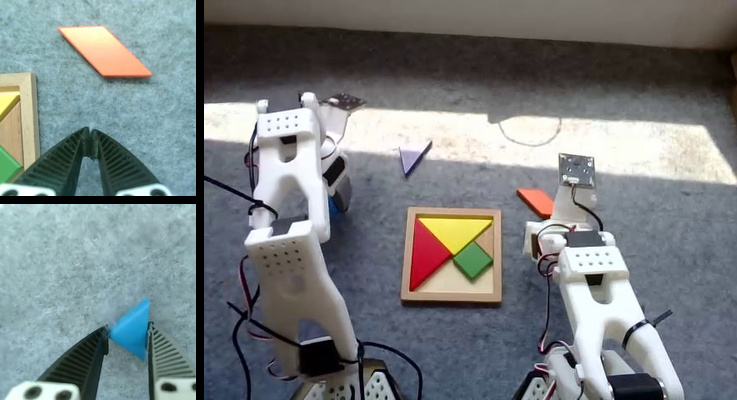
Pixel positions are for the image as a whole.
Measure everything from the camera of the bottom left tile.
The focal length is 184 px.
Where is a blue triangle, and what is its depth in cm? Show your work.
Location: (132, 329)
Edges: (111, 326), (147, 329)
Size in the image = sqrt((147 - 111)^2 + (329 - 326)^2) = 36 px
Physical size: about 2.6 cm
Distance from the camera = focal length * physical size / size in the image = 184 * 2.6 / 36 = 13.3 cm
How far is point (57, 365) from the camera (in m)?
0.090
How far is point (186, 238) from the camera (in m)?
0.107
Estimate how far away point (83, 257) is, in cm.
10.9
